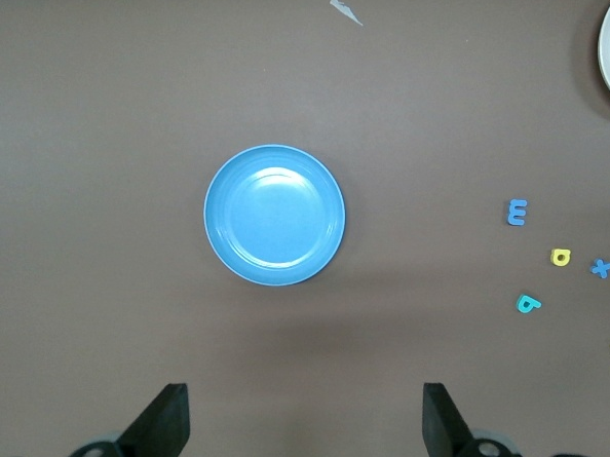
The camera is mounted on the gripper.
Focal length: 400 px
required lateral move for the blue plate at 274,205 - Left
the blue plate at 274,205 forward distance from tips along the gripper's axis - 42 centimeters
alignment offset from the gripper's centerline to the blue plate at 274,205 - Left by 7 centimeters; up by 8 centimeters
